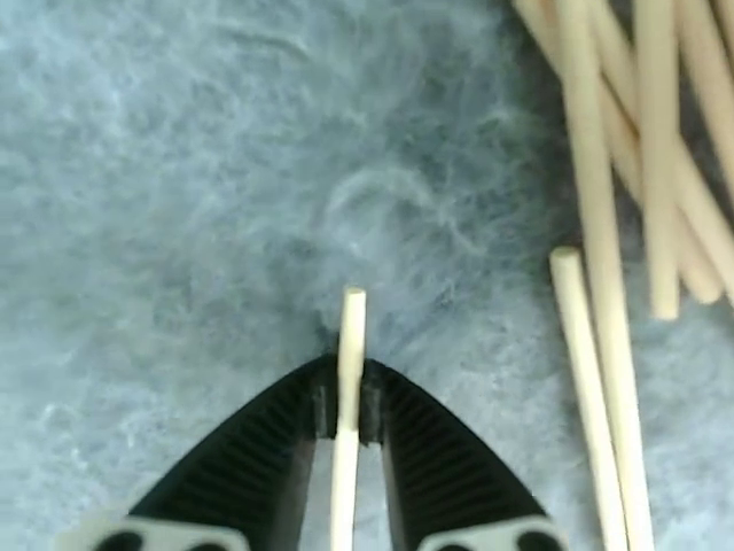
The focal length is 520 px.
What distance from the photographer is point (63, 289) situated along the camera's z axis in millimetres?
113

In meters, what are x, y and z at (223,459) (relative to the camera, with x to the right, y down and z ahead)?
(-0.027, 0.032, 0.089)

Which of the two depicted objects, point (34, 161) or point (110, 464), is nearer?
point (34, 161)

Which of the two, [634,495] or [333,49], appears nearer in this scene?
[333,49]

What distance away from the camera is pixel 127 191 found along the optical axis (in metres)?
0.103

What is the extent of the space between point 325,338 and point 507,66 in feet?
0.217

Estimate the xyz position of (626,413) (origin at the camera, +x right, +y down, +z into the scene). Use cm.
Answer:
(5.5, 3.1, 11.6)

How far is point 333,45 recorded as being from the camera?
9.0cm

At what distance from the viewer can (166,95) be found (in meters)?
0.095

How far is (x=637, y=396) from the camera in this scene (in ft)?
0.393

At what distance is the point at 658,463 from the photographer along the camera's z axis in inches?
5.04

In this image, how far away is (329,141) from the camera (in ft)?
0.318

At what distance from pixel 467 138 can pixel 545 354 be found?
0.051 m

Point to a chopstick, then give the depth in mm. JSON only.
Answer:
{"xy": [353, 316], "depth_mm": 111}

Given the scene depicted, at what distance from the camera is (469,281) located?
0.356 ft

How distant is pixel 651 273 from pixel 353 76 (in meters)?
0.067

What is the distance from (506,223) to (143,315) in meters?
0.081
